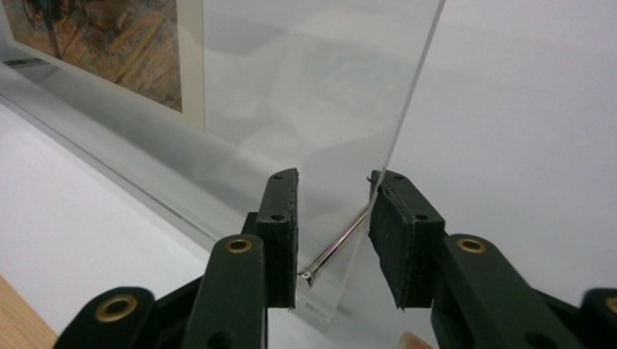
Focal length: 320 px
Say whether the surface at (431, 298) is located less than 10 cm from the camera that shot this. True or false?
true
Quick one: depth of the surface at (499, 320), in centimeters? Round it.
5 cm
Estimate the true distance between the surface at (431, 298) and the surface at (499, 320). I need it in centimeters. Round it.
3 cm
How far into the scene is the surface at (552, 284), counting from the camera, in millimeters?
139 mm
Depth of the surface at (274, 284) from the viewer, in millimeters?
78 mm
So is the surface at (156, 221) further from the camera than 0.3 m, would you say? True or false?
false
